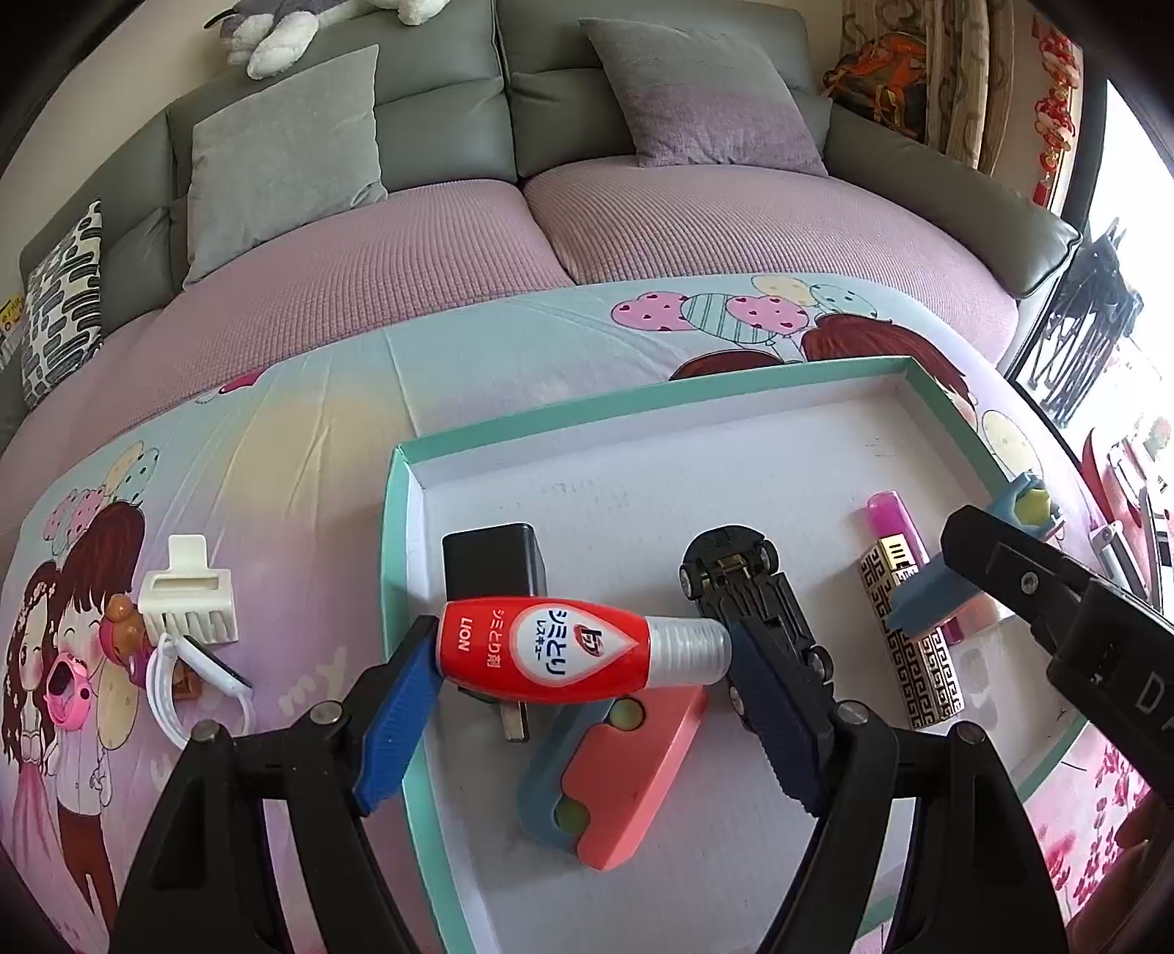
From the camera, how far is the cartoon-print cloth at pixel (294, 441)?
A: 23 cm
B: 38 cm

A

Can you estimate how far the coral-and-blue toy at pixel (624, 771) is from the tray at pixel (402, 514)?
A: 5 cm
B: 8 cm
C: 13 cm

C

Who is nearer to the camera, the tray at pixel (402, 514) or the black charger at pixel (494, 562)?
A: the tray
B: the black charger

B

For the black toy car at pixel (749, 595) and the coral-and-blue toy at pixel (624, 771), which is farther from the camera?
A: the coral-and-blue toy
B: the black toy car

B

